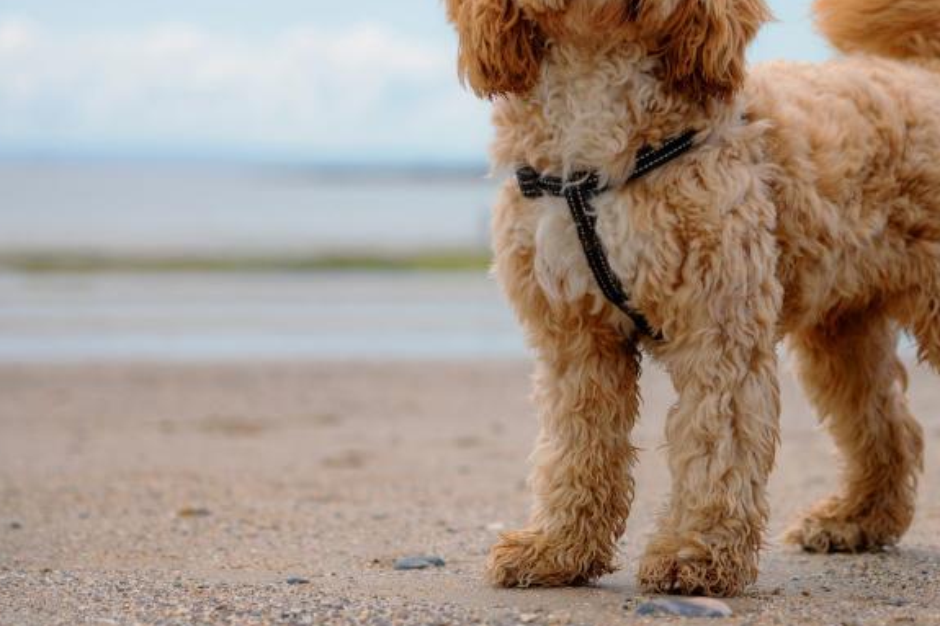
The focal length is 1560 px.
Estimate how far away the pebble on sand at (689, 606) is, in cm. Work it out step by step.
Endpoints: (635, 605), (732, 609)
Physical span: about 30.2 cm
Span in the image = sqrt((732 - 635)^2 + (609 - 605)^2) = 97 px
Depth = focal length * physical span / span in the image = 1560 * 30.2 / 97 = 485.7 cm
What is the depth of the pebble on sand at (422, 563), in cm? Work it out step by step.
Endpoints: (392, 563), (445, 562)
Physical span: about 20.4 cm
Span in the image = sqrt((445 - 392)^2 + (563 - 562)^2) = 53 px
Depth = focal length * physical span / span in the image = 1560 * 20.4 / 53 = 600.5 cm
